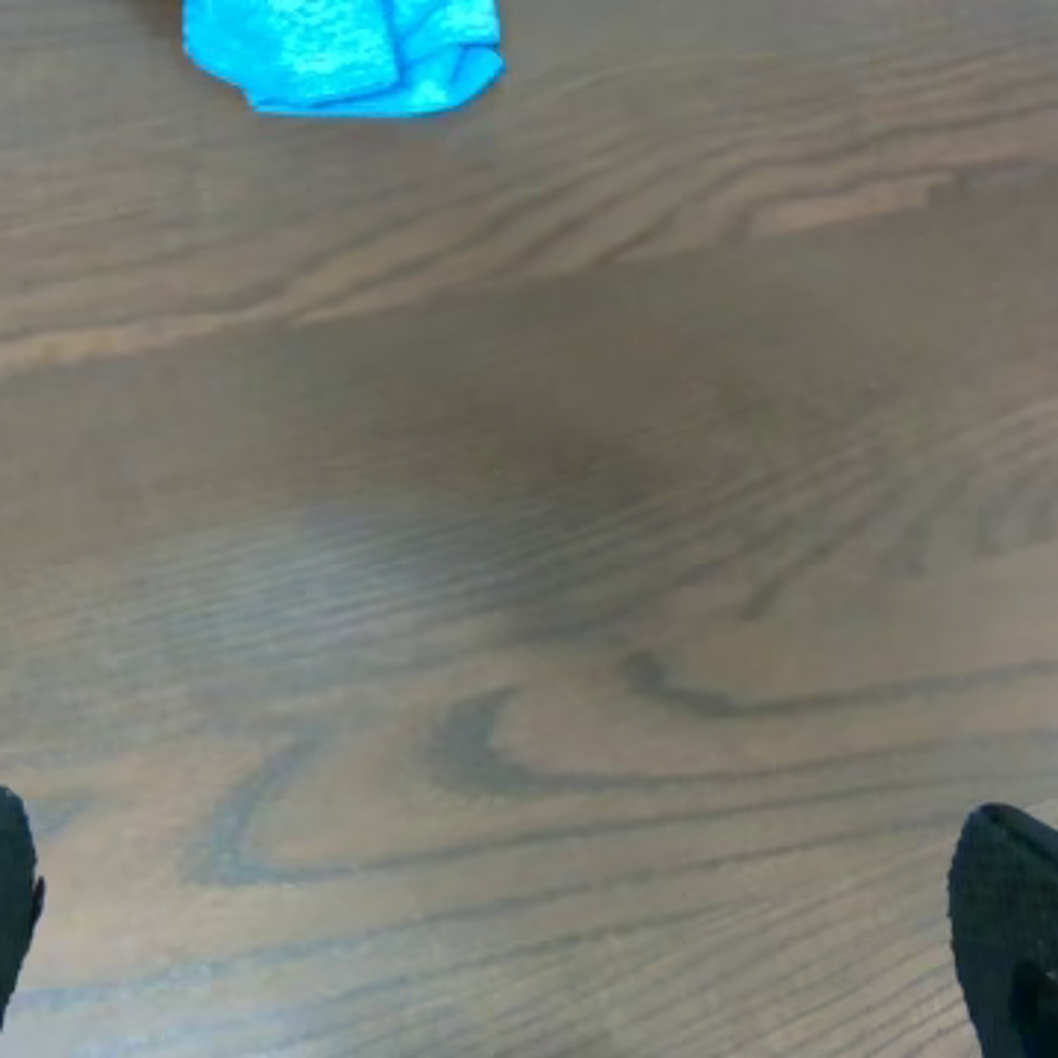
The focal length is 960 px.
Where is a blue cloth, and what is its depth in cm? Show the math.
Pixel: (327, 57)
Endpoints: (195, 58), (501, 58)
Size in the image = 501 - 195 = 306 px
Real size ~ 15.1 cm
Depth = focal length * real size / size in the image = 960 * 15.1 / 306 = 47.4 cm
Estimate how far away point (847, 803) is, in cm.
35.6
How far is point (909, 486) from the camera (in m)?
0.411
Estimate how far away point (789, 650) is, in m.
0.378
